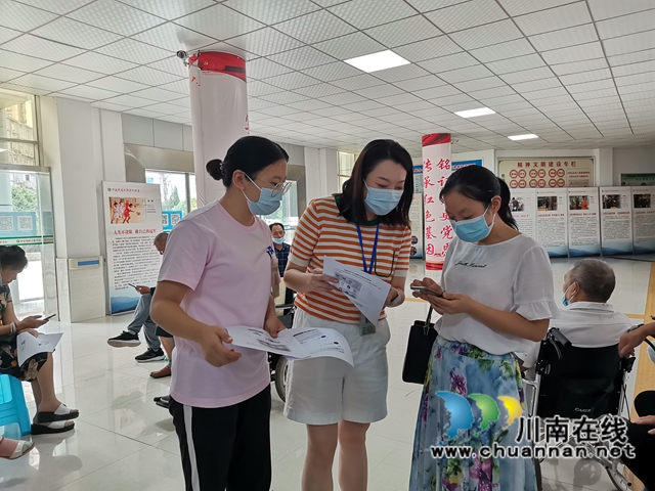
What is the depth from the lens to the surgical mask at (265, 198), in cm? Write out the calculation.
Opposite edges: (245, 174), (277, 210)
Actual size parallel to the image plane: about 15.0 cm
Size in the image = sqrt((277 - 245)^2 + (210 - 174)^2) = 48 px
Focal length: about 490 px
Depth = focal length * actual size / size in the image = 490 * 15.0 / 48 = 153.1 cm
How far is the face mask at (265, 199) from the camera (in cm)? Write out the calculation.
Opposite edges: (245, 174), (277, 210)
Actual size parallel to the image plane: about 14.9 cm
Size in the image = sqrt((277 - 245)^2 + (210 - 174)^2) = 48 px
Depth = focal length * actual size / size in the image = 490 * 14.9 / 48 = 152.1 cm
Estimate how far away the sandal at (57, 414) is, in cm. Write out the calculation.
Opposite edges: (33, 418), (79, 412)
Actual size parallel to the image plane: about 30.4 cm
Size in the image = sqrt((79 - 33)^2 + (418 - 412)^2) = 46 px
Depth = focal length * actual size / size in the image = 490 * 30.4 / 46 = 323.8 cm
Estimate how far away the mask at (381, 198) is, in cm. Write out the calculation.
Opposite edges: (364, 200), (400, 200)
Actual size parallel to the image plane: about 11.9 cm
Size in the image = 400 - 364 = 36 px
Depth = focal length * actual size / size in the image = 490 * 11.9 / 36 = 162.0 cm
